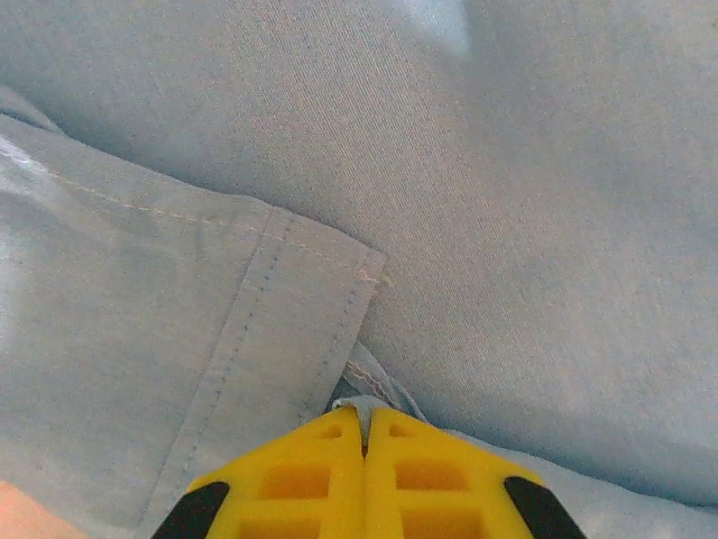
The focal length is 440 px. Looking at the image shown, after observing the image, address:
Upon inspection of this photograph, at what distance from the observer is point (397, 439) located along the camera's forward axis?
0.252 feet

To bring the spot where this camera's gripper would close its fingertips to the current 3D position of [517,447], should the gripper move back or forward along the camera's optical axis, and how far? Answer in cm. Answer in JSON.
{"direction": "forward", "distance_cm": 2.4}

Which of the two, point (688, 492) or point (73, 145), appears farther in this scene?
point (688, 492)

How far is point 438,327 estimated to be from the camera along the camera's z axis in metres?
0.111

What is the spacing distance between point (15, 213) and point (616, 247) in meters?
0.142

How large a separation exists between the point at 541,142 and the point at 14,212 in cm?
12.2

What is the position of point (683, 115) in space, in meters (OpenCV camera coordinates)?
(0.076, -0.036, 0.102)

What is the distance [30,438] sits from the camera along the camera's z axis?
0.108m

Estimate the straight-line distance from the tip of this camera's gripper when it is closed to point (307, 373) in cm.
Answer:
2.4

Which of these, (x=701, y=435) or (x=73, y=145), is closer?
(x=73, y=145)

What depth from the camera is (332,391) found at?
11.1 cm

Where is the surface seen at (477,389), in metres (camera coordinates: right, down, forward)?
(0.031, 0.031, 0.114)

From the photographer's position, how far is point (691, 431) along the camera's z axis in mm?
117

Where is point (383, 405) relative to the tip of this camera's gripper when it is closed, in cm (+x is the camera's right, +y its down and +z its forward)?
(0.4, -0.4, 0.5)

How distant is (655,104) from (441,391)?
0.085m

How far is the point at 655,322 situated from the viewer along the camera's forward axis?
112mm

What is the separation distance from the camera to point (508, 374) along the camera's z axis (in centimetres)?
11.4

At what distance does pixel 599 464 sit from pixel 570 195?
0.073m

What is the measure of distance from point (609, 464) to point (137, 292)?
0.430ft

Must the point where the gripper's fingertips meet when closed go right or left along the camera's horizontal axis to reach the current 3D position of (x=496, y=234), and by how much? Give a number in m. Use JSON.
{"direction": "right", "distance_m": 0.032}

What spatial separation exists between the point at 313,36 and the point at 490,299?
0.074 meters

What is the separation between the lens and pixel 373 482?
0.063 meters

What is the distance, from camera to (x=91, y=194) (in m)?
0.098

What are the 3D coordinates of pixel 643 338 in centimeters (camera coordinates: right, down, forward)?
(7.3, 1.8, 11.2)
